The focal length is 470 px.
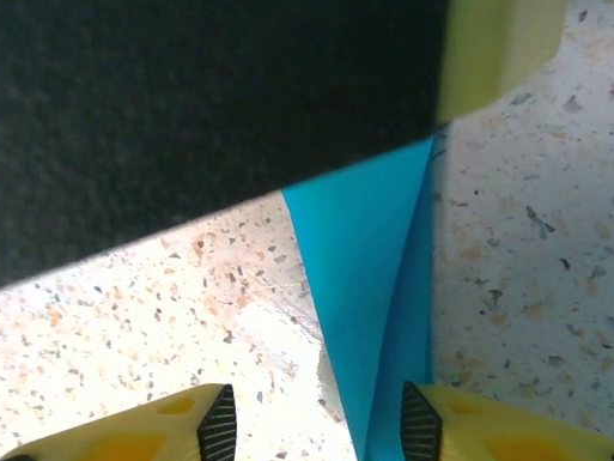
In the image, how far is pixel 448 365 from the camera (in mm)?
99

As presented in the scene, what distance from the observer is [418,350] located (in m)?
0.10

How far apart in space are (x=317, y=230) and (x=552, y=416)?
0.06m

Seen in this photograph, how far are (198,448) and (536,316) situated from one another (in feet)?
0.22

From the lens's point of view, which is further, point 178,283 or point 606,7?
point 178,283

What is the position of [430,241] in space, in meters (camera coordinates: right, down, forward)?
(0.026, 0.002, 0.099)

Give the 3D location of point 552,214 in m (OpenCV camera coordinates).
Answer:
(0.047, -0.003, 0.089)

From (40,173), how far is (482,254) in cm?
8.5

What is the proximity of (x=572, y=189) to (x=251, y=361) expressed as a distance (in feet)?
0.27

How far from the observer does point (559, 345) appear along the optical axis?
0.09 metres

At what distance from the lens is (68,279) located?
149 millimetres

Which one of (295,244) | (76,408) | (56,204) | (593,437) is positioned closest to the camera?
(56,204)

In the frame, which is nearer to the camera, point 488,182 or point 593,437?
point 593,437

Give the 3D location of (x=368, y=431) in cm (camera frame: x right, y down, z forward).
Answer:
(1.4, 4.6, 10.7)

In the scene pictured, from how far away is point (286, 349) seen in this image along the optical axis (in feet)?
0.38

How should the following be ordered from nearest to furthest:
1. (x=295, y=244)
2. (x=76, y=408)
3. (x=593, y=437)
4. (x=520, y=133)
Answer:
(x=593, y=437) < (x=520, y=133) < (x=295, y=244) < (x=76, y=408)

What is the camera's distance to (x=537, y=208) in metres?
0.09

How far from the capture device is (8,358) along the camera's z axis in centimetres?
16.5

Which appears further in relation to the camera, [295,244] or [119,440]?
[295,244]

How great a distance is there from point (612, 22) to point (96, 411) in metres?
0.17

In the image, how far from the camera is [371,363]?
10.6cm

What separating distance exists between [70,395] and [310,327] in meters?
0.09

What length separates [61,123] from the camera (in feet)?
0.09
